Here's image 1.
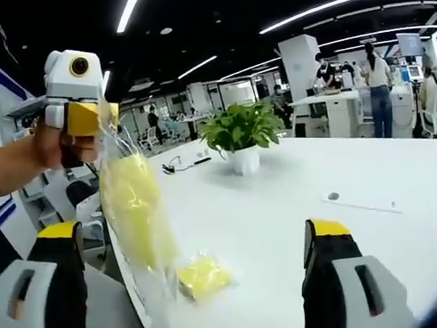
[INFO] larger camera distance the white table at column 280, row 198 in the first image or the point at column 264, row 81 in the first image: The point at column 264, row 81 in the first image
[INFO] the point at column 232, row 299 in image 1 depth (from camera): 30 centimeters
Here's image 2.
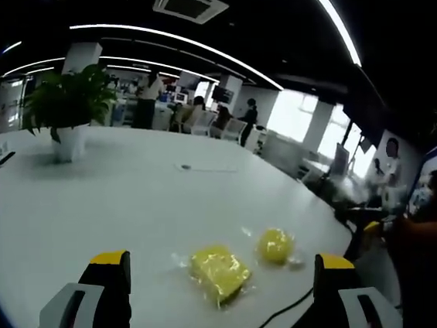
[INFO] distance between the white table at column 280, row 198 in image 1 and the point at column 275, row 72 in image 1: 571 centimeters
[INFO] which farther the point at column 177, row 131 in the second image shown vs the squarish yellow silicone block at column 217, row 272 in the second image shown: The point at column 177, row 131 in the second image shown
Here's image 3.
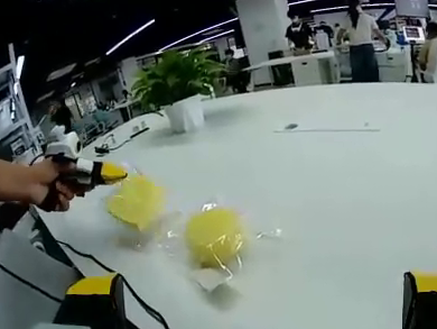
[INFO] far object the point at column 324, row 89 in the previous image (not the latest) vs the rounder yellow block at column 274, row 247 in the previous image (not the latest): The point at column 324, row 89 in the previous image (not the latest)
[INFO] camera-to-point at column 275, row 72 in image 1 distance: 522 centimeters
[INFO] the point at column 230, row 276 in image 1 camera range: 36 centimeters
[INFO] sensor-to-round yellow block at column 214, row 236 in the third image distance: 29 centimeters
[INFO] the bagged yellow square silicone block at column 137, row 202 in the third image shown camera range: 39 centimeters
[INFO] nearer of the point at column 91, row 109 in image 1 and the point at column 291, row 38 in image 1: The point at column 91, row 109 in image 1
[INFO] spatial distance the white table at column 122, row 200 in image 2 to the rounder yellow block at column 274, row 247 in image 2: 36 centimeters
